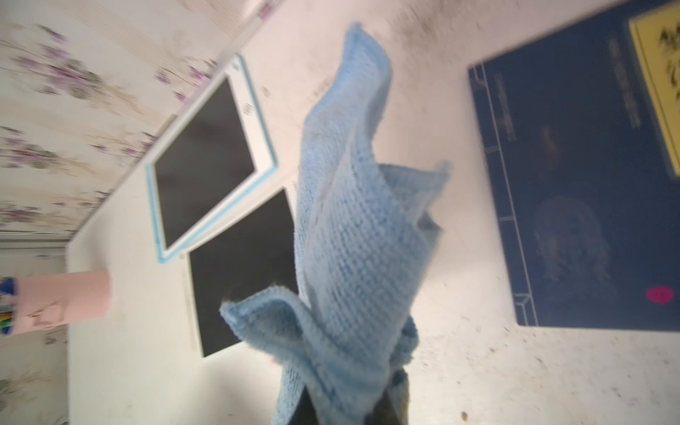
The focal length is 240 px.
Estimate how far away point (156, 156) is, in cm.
43.4
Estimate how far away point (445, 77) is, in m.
0.20
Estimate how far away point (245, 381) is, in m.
0.28
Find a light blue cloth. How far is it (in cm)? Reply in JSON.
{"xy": [341, 335], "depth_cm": 6.5}
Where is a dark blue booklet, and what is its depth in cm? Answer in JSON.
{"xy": [577, 98], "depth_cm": 15.4}
